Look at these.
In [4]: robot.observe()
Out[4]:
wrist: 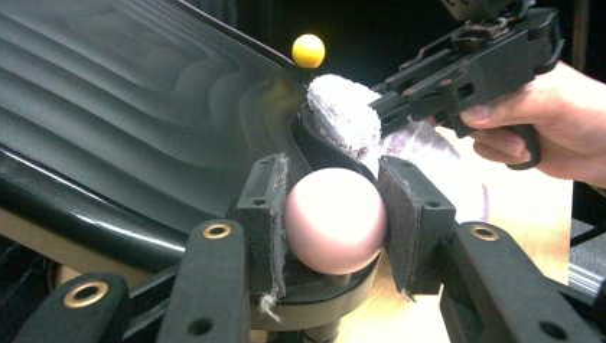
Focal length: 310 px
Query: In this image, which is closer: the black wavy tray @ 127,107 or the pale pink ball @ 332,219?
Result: pale pink ball
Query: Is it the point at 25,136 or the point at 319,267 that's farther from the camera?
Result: point at 25,136
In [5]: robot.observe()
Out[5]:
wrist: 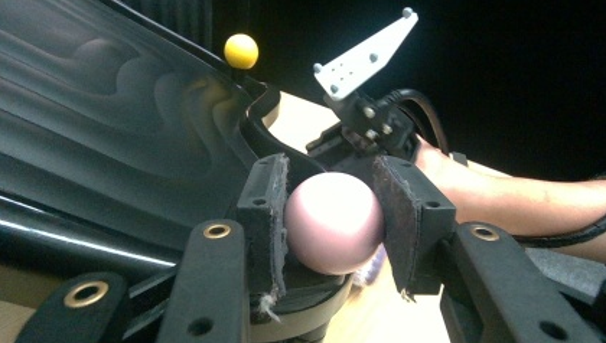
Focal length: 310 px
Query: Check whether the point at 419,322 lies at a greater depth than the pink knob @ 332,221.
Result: yes
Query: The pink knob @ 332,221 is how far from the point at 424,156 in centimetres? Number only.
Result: 18.6
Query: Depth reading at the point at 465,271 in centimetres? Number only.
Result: 6.2
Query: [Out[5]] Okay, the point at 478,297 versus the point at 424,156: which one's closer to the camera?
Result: point at 478,297
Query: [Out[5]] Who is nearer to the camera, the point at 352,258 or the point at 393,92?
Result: point at 352,258
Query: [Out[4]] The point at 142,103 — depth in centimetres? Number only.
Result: 18.6
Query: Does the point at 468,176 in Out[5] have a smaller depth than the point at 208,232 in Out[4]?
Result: no
